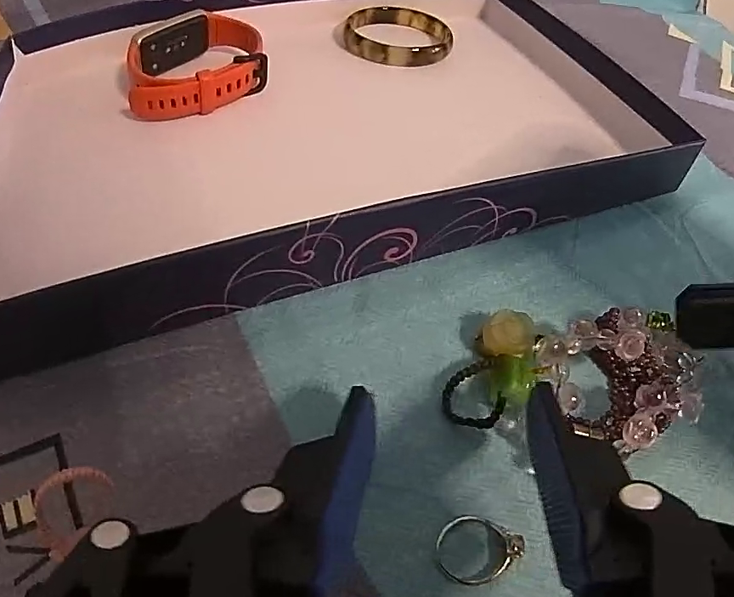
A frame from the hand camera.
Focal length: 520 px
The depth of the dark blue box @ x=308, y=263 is 148 mm.
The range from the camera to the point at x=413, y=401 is 142 mm.
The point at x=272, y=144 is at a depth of 200 mm.
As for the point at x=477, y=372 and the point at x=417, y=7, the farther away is the point at x=417, y=7.
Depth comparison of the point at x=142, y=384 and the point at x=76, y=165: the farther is the point at x=76, y=165.
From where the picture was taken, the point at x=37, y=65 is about 214 mm away.
